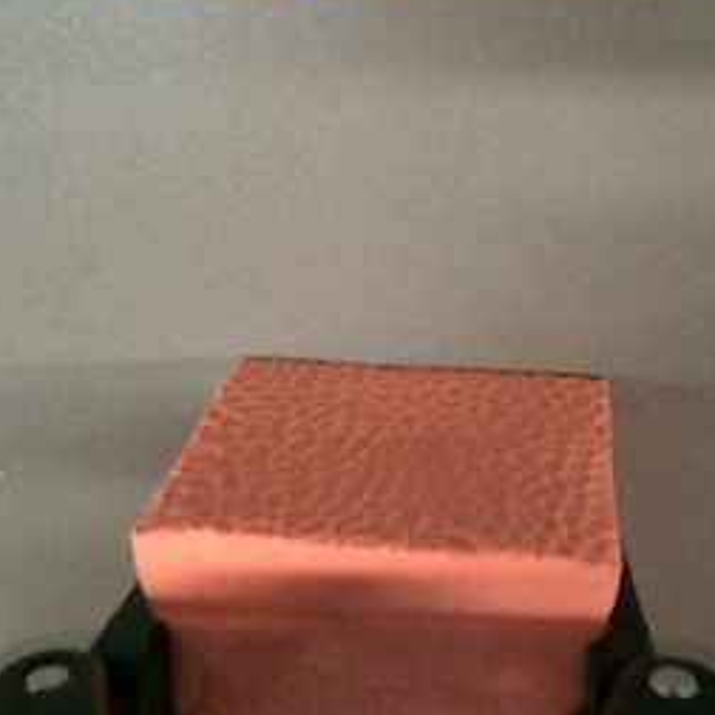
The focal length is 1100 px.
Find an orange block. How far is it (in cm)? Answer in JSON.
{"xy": [375, 551], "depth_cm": 12.9}
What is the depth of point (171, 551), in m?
0.129
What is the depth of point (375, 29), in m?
0.164
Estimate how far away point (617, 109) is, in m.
0.165
